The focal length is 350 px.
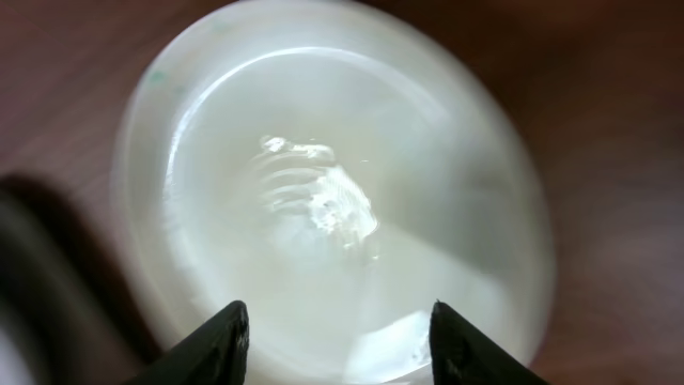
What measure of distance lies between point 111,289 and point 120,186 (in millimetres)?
70

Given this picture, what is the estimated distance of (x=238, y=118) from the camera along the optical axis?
0.163 metres

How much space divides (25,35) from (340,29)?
178 mm

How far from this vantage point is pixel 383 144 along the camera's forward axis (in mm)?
148

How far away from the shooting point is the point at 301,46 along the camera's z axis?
0.486 ft

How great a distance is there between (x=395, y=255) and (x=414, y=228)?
0.015 meters

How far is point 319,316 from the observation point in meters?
0.174

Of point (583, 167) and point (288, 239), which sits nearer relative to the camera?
point (583, 167)

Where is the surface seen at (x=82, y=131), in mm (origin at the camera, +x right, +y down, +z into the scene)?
(-144, -34, 193)

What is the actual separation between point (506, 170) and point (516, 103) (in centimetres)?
2.6

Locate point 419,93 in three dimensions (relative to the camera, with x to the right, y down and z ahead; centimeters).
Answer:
(3.3, -3.9, 14.0)

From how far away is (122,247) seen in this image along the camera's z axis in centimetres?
20.5

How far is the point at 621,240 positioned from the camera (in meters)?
0.133

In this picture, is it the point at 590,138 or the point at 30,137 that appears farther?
the point at 30,137

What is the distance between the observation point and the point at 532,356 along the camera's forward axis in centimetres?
15.1

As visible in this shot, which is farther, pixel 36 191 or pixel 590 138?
pixel 36 191

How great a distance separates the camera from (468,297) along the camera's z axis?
15.1 centimetres

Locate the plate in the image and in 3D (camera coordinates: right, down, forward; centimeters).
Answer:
[332,193], at (-0.3, 0.1, 15.8)
